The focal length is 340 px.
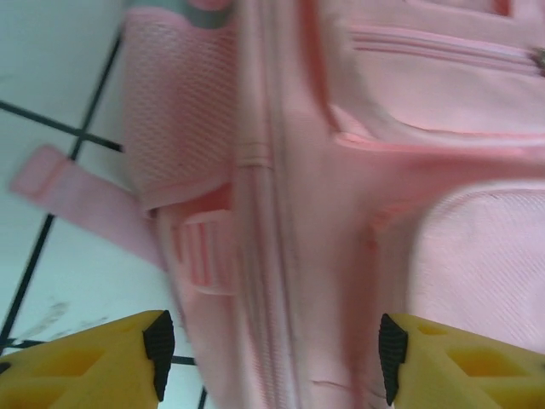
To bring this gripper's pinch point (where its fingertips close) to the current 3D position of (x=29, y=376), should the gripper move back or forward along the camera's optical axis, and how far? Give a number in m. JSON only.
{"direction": "back", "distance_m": 0.034}

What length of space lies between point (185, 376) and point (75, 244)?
0.09m

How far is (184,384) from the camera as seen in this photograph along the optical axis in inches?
7.17

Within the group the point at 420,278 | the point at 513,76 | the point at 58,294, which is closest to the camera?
the point at 420,278

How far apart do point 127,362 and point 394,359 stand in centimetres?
6.3

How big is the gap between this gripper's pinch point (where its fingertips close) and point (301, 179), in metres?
0.05

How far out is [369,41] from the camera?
0.394 feet

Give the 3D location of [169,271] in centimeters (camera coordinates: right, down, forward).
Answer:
(-5.5, 3.5, 18.2)

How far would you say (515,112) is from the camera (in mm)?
134

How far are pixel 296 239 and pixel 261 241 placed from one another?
0.041 ft

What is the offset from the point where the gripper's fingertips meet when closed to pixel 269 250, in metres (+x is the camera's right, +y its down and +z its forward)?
(-0.002, -0.019, 0.026)

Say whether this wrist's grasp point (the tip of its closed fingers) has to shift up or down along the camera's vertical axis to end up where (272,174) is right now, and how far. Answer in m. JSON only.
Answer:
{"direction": "up", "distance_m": 0.046}

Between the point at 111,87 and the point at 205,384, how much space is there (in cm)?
16.3

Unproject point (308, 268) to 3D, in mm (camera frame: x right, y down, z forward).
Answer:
(14, 23, 123)

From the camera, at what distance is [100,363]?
6.4 cm

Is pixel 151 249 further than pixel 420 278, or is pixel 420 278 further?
pixel 151 249

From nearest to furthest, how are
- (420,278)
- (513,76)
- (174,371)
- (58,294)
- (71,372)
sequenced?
(71,372) → (420,278) → (513,76) → (58,294) → (174,371)

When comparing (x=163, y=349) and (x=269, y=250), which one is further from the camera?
(x=269, y=250)

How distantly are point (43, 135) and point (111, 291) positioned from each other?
8.3 cm

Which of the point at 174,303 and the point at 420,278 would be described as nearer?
the point at 420,278

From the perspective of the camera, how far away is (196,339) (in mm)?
169

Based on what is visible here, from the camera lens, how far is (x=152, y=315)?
8.5cm

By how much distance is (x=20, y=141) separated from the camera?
0.15 meters

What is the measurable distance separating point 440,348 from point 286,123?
85 millimetres

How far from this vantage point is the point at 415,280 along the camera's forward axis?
0.11 m

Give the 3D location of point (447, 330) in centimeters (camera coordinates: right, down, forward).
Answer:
(4.2, 2.9, 7.9)

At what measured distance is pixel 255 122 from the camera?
121 millimetres
